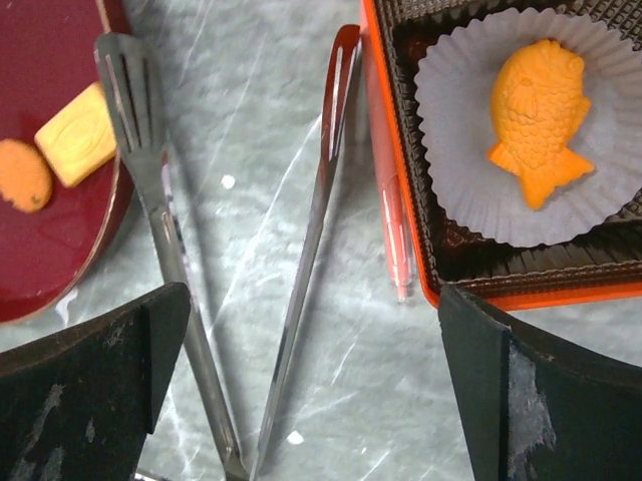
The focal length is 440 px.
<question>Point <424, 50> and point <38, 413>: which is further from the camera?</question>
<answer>It's point <424, 50>.</answer>
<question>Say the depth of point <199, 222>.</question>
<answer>Maybe 0.246 meters.</answer>
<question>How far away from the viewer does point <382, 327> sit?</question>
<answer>Its depth is about 0.230 meters.</answer>
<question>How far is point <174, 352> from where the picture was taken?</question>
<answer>It's 0.137 meters away.</answer>
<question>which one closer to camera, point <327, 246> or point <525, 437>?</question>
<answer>Closer: point <525, 437></answer>
